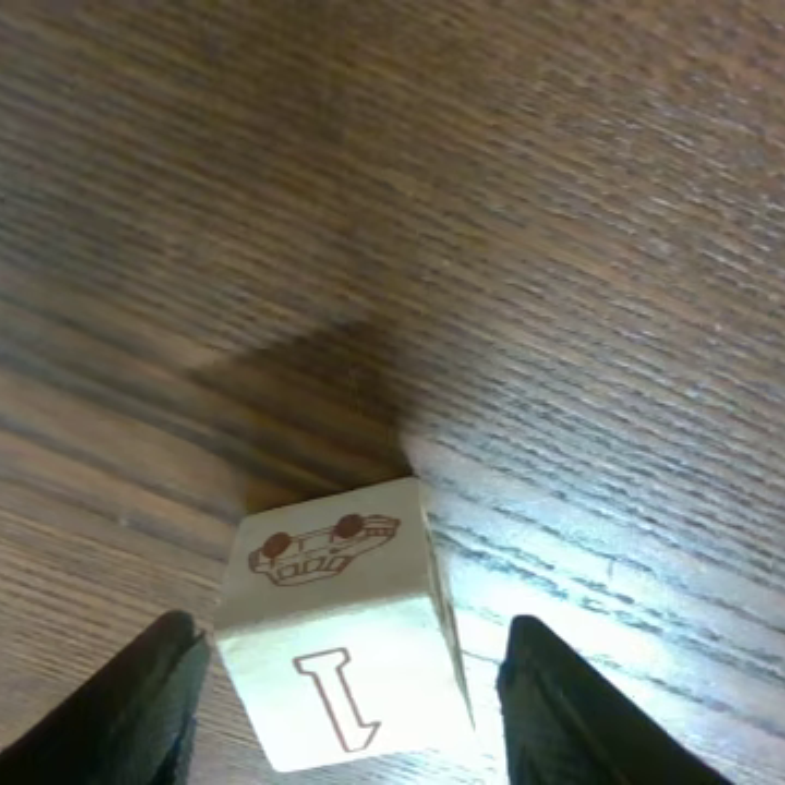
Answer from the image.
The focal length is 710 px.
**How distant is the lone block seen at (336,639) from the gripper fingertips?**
0.004 metres

